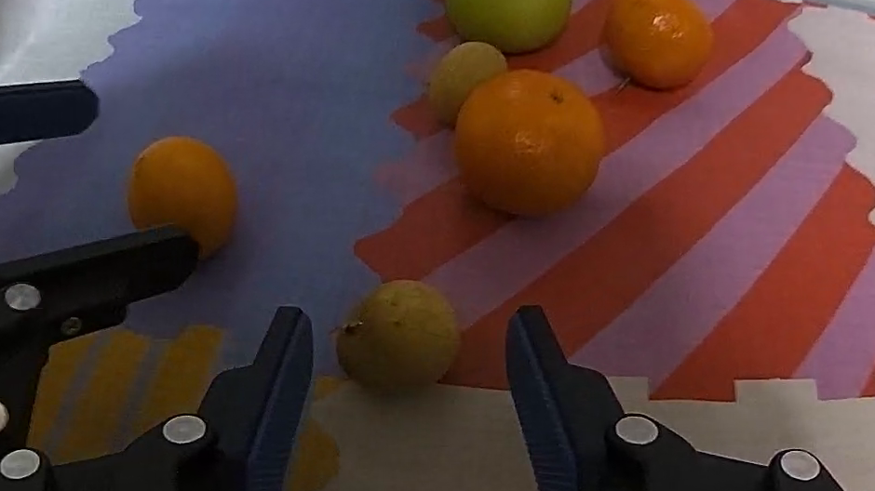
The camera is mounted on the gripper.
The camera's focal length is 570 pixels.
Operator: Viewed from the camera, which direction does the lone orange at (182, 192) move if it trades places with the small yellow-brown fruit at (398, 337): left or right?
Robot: right
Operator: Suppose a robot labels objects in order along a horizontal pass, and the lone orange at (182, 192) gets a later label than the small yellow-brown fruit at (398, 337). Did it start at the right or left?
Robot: right
